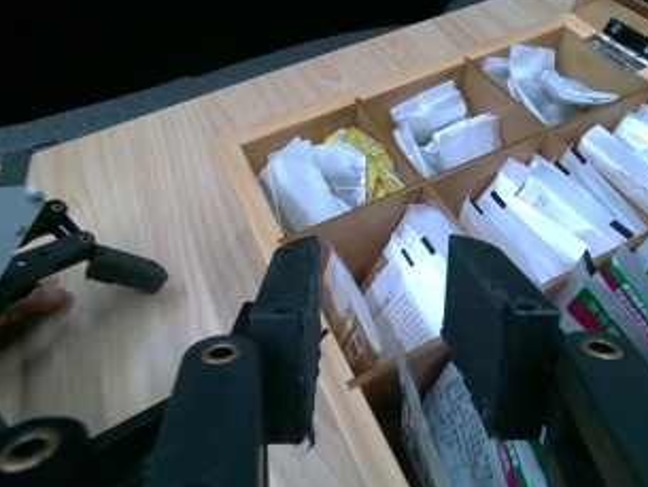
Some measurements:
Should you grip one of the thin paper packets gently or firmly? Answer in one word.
Gently
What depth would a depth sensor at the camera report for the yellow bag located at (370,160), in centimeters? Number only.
23.0
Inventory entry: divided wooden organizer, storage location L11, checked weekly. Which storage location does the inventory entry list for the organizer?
The entry lists storage location L11.
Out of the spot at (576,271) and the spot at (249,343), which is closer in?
spot at (249,343)
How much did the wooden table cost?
I can't tell what the table cost from the photo.
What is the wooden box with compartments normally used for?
Storing and sorting small items
